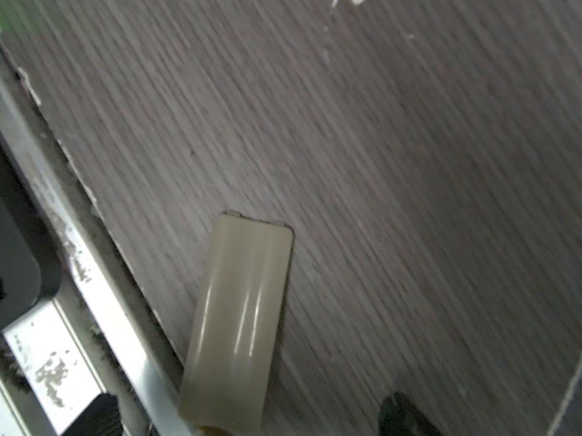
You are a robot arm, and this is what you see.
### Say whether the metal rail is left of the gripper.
yes

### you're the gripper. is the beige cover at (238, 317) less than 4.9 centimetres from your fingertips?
yes

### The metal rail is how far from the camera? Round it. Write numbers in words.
twelve centimetres

